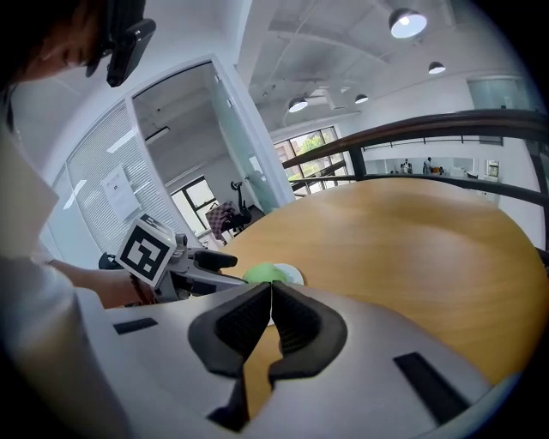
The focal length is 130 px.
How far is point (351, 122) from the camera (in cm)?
456.9
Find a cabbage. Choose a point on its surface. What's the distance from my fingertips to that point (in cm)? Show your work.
Where the fingertips would meet: pixel (266, 278), depth ≈ 10.7 cm
Cabbage: pixel (265, 273), depth ≈ 23.9 cm
Forward = object depth − fingertip depth = 23.9 − 10.7 = 13.2 cm
Right of the fingertips ≈ -1.0 cm
Down from the fingertips ≈ 5.6 cm
Total distance = √(forward² + right² + down²) = √(13.2² + (-1.0)² + 5.6²) = 14.4 cm
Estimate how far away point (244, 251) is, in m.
0.480
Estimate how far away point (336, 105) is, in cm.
269.1
